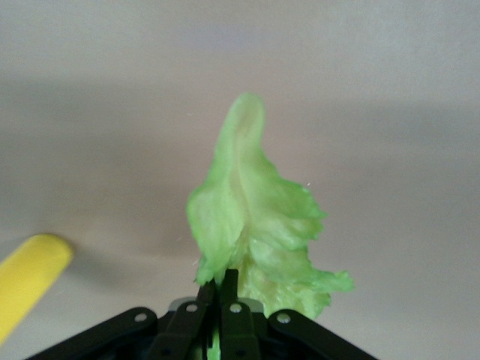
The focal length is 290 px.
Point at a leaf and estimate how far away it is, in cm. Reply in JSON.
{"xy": [253, 220], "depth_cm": 14.9}
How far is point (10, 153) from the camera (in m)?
0.266
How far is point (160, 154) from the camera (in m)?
0.266
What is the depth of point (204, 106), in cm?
24.8
